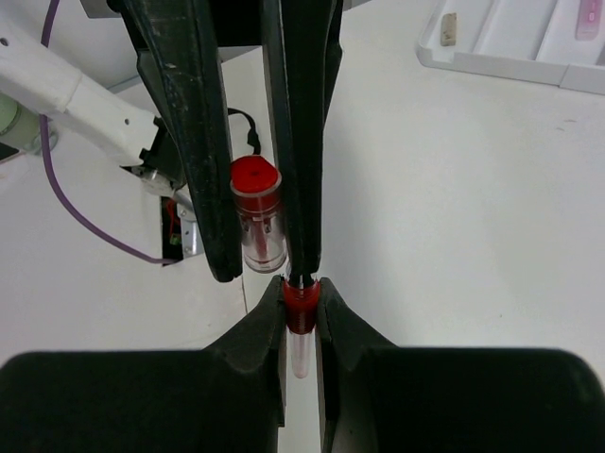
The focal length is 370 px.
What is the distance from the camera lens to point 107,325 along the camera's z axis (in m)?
0.57

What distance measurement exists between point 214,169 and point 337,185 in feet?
1.58

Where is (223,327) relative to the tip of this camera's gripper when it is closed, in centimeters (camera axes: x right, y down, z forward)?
(-11.6, 11.1, 36.5)

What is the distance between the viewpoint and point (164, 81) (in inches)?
2.45

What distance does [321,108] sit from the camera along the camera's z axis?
6.8 centimetres

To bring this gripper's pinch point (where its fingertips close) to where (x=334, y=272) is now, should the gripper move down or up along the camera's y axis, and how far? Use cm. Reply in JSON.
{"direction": "down", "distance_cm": 3.4}

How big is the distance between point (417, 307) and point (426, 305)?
0.01m

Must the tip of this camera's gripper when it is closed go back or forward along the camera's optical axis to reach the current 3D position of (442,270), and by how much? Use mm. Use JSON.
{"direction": "forward", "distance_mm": 311}

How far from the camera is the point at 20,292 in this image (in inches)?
25.44

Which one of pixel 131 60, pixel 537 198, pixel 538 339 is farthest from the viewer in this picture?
pixel 131 60

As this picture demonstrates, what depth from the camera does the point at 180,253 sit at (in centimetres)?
57.7

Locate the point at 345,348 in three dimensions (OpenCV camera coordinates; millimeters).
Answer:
(8, 25, 79)

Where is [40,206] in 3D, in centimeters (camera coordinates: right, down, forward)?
(-51.6, -4.8, 70.6)

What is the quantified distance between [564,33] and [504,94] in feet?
0.39

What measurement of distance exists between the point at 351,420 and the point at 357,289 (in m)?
0.43

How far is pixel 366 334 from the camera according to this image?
0.290ft

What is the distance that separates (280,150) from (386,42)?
62.5 centimetres

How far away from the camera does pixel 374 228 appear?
19.83 inches

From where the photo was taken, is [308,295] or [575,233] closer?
[308,295]

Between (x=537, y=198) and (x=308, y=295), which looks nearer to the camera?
(x=308, y=295)

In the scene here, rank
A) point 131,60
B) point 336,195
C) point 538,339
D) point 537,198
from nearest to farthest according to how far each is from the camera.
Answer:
1. point 538,339
2. point 537,198
3. point 336,195
4. point 131,60

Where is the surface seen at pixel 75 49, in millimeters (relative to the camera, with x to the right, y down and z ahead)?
(-455, -353, 714)

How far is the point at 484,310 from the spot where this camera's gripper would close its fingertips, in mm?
358

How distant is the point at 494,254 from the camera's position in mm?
449

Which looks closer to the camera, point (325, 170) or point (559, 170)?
point (559, 170)

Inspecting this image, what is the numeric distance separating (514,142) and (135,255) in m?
0.58

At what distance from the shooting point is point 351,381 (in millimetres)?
46
